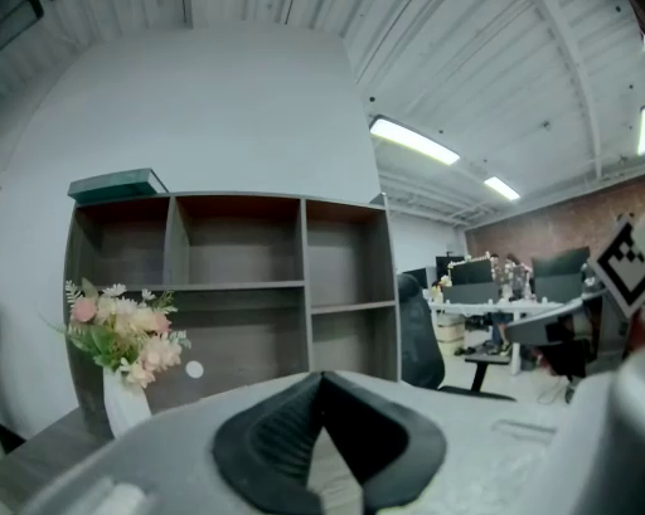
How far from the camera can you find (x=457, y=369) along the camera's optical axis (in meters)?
1.764

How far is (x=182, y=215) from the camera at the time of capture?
1.327ft

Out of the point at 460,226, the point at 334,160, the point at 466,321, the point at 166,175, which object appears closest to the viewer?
the point at 166,175

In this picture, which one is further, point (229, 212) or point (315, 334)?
point (315, 334)

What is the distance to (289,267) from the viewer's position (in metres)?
0.537

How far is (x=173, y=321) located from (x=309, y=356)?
0.374m

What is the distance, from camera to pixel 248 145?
1.862 ft

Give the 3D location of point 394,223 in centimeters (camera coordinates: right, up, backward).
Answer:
(149.0, 71.7, -382.4)

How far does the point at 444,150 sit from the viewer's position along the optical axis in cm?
170.1

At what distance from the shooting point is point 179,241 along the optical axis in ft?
1.281

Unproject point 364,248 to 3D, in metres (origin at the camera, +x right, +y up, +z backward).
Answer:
(0.140, 0.030, -0.627)

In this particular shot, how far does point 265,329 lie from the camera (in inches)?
19.03

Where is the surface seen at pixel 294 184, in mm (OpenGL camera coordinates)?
(-88, 235, -591)

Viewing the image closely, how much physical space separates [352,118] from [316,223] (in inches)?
21.40

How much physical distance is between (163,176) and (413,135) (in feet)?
6.341

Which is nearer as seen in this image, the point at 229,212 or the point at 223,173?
the point at 229,212

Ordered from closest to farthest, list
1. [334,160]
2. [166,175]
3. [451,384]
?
[166,175] → [334,160] → [451,384]

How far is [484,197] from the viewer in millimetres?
3208

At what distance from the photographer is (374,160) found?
73.4 cm

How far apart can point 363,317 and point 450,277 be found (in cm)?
230.5

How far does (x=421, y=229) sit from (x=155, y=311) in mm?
4540

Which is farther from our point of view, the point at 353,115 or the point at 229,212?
the point at 353,115

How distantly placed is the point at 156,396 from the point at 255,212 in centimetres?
59.1
